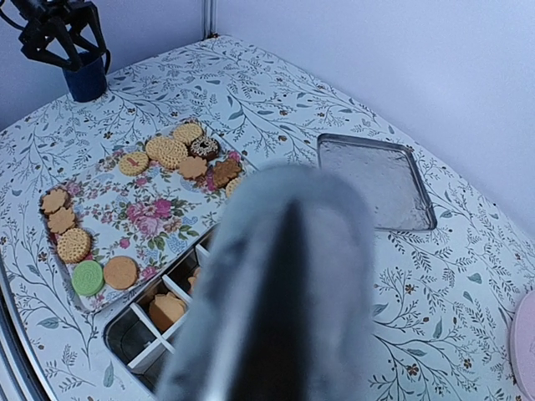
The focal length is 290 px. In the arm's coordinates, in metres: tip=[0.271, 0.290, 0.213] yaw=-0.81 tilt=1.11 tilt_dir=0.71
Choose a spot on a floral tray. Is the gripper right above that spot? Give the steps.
Floral tray: pixel (145, 217)
Where the gripper would land: (250, 374)
Gap right in the picture ≈ -0.140 m
Gap up in the picture ≈ 0.180 m
Picture right, in the arm's axes = (cos(yaw), sin(yaw)) = (cos(-0.81), sin(-0.81)) = (0.689, -0.724)
Picture up, in the arm's axes = (-sin(yaw), cos(yaw)) = (0.724, 0.689)
Move = gap right × picture right + gap up × picture up = -0.140 × (0.689, -0.724) + 0.180 × (0.724, 0.689) = (0.034, 0.225) m
Target = tip + move = (0.271, 0.290) + (0.034, 0.225) = (0.305, 0.515) m
Distance to move = √(0.034² + 0.225²) = 0.228 m
Lined up (within 0.02 m)? 0.228 ≥ 0.02, so no
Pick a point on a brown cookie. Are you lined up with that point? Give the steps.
Brown cookie: pixel (60, 220)
Where the gripper would land: (250, 374)
Gap right in the picture ≈ -0.260 m
Gap up in the picture ≈ 0.155 m
Picture right, in the arm's axes = (cos(yaw), sin(yaw)) = (cos(-0.81), sin(-0.81)) = (0.689, -0.724)
Picture up, in the arm's axes = (-sin(yaw), cos(yaw)) = (0.724, 0.689)
Move = gap right × picture right + gap up × picture up = -0.260 × (0.689, -0.724) + 0.155 × (0.724, 0.689) = (-0.067, 0.295) m
Target = tip + move = (0.271, 0.290) + (-0.067, 0.295) = (0.204, 0.585) m
Distance to move = √((-0.067)² + 0.295²) = 0.303 m
Lined up (within 0.02 m)? 0.303 ≥ 0.02, so no
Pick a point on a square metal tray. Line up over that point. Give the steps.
Square metal tray: pixel (381, 169)
Where the gripper would land: (250, 374)
Gap right in the picture ≈ 0.211 m
Gap up in the picture ≈ 0.300 m
Picture right, in the arm's axes = (cos(yaw), sin(yaw)) = (cos(-0.81), sin(-0.81)) = (0.689, -0.724)
Picture up, in the arm's axes = (-sin(yaw), cos(yaw)) = (0.724, 0.689)
Move = gap right × picture right + gap up × picture up = 0.211 × (0.689, -0.724) + 0.300 × (0.724, 0.689) = (0.363, 0.054) m
Target = tip + move = (0.271, 0.290) + (0.363, 0.054) = (0.634, 0.344) m
Distance to move = √(0.363² + 0.054²) = 0.367 m
Lined up before moving (within 0.02 m)? 0.367 ≥ 0.02, so no
